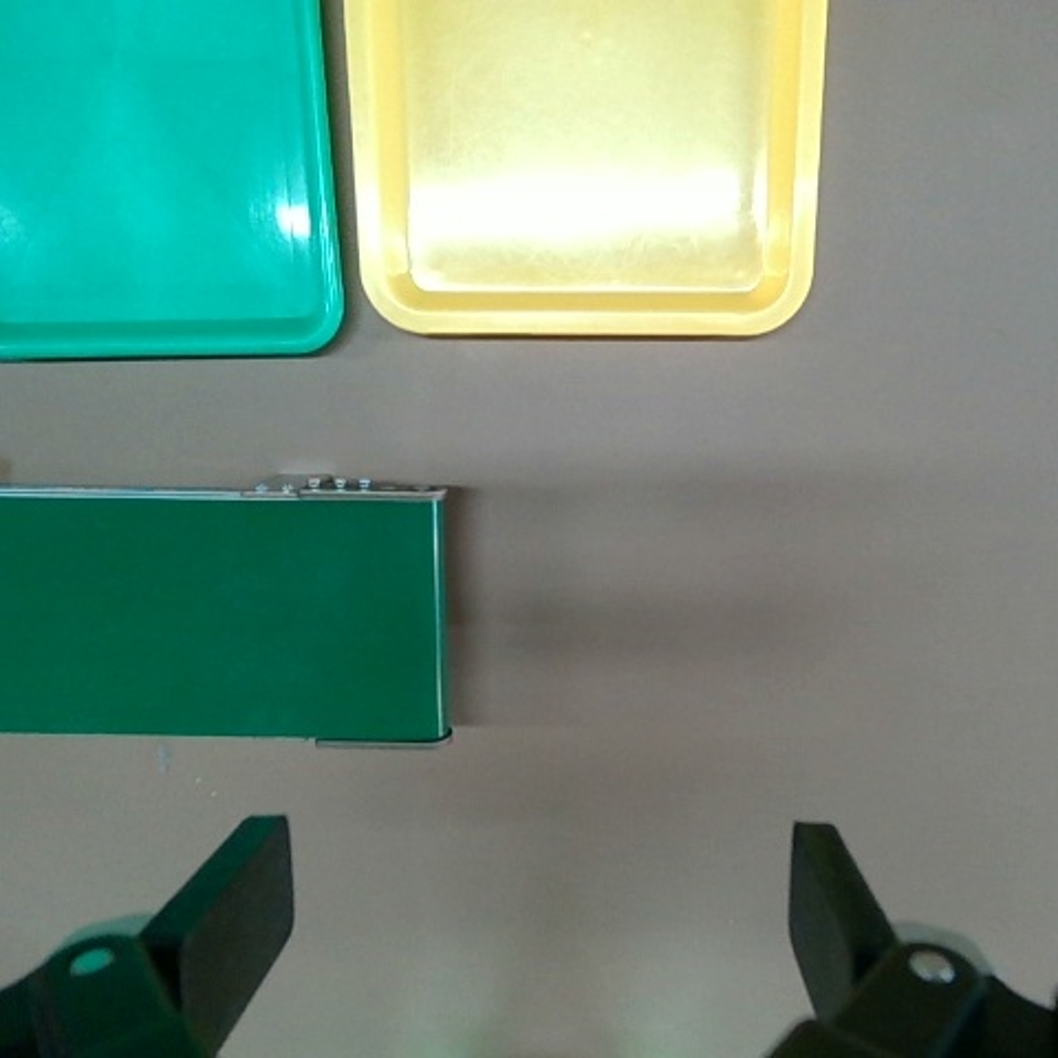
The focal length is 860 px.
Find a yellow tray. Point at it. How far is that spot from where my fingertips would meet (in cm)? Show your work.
Where the fingertips would meet: pixel (548, 843), depth ≈ 16.4 cm
Yellow tray: pixel (583, 166), depth ≈ 50.9 cm
Ahead = object depth − fingertip depth = 50.9 − 16.4 = 34.5 cm
Right of the fingertips ≈ -0.2 cm
Down from the fingertips ≈ -27.9 cm
Distance = √(ahead² + right² + down²) = √(34.5² + (-0.2)² + (-27.9)²) = 44.4 cm
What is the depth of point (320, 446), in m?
0.548
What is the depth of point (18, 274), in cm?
52.3
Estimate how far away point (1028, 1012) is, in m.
0.103
